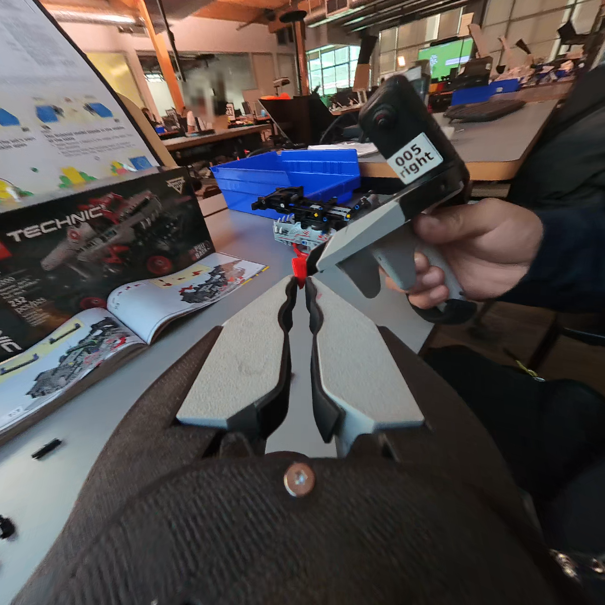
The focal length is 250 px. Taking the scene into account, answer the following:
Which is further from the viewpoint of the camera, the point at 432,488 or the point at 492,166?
the point at 492,166

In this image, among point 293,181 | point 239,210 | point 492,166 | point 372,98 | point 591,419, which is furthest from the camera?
point 293,181

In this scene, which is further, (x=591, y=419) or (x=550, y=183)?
(x=550, y=183)

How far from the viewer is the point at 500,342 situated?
39.76 inches

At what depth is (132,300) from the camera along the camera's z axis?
12.74 inches

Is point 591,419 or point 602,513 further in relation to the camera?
point 591,419

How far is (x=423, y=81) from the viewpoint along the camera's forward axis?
679 mm

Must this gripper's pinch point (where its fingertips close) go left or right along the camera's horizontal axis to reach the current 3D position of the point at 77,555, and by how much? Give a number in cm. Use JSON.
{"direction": "left", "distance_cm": 3.8}

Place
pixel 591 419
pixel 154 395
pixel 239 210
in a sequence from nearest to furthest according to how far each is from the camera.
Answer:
pixel 154 395 < pixel 591 419 < pixel 239 210

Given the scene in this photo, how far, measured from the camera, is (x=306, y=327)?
10.62 inches

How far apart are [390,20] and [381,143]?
24.303 feet

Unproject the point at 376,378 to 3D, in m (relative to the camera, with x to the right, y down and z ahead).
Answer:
(0.022, 0.023, 0.075)

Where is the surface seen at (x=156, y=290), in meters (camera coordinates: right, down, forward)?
(-0.198, -0.016, 0.343)

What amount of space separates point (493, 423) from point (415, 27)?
7443mm

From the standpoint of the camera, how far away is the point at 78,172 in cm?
40.5

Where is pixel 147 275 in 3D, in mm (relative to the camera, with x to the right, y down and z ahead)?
(-230, -40, 376)

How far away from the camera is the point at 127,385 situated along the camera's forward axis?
0.782 feet

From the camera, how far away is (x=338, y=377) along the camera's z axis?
0.075 m

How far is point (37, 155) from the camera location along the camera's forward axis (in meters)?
0.377

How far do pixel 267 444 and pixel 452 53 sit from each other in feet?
22.569

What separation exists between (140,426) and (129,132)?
597 millimetres

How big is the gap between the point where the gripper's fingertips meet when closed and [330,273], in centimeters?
19.8

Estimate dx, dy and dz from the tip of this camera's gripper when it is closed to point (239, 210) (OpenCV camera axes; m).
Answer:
(-0.158, -0.218, 0.488)

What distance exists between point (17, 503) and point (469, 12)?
25.159 ft

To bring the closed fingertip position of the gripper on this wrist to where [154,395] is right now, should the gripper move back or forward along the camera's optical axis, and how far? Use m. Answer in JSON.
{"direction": "back", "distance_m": 0.082}

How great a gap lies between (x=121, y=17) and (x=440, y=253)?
7.655m

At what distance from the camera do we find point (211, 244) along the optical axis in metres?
0.447
